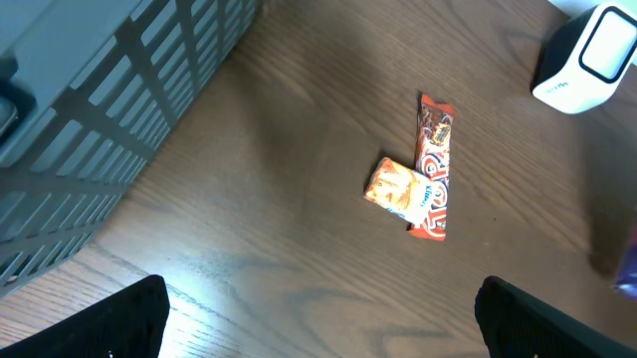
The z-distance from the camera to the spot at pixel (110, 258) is 13 inches.
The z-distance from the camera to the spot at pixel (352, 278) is 15 inches.
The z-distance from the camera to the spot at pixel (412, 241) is 16 inches.
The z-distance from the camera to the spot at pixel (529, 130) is 19 inches.
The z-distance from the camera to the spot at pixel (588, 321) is 18 inches.
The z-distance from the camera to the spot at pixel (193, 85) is 12 inches.
